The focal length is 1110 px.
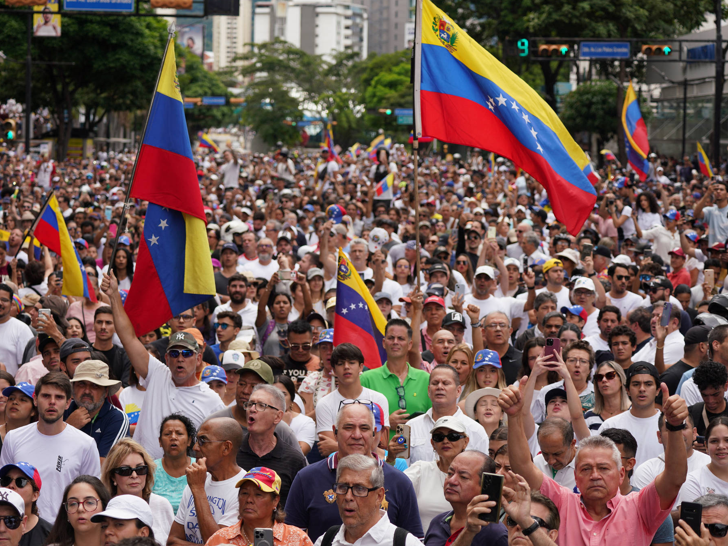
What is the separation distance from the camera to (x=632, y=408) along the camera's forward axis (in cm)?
724

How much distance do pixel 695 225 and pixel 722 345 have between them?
8787 millimetres

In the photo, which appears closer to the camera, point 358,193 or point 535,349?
point 535,349

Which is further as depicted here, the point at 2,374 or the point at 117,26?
the point at 117,26

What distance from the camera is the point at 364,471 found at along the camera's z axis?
491 cm

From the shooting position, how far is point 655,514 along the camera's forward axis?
17.5 feet

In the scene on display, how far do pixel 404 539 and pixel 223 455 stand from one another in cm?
149

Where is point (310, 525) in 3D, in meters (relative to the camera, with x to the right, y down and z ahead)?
(-0.28, 1.31, 5.75)

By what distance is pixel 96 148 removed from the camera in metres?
68.0

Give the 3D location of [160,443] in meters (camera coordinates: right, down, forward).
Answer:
(-1.25, 1.04, 6.74)

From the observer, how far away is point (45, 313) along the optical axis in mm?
9061

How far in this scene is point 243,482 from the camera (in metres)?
5.42

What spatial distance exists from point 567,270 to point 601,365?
5.59 m

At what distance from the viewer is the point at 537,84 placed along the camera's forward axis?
198 ft

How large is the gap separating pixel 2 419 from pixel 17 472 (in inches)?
80.1

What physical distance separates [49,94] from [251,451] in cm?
5549

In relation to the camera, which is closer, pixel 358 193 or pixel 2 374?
pixel 2 374

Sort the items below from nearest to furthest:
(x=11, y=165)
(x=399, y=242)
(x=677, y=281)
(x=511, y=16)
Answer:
(x=677, y=281) → (x=399, y=242) → (x=11, y=165) → (x=511, y=16)

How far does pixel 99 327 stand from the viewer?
9442 millimetres

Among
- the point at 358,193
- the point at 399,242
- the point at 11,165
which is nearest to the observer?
the point at 399,242

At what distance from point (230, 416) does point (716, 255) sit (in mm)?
8414

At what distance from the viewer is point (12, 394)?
7.33m

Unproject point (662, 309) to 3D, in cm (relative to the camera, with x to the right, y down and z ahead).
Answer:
(249, 31, 937)
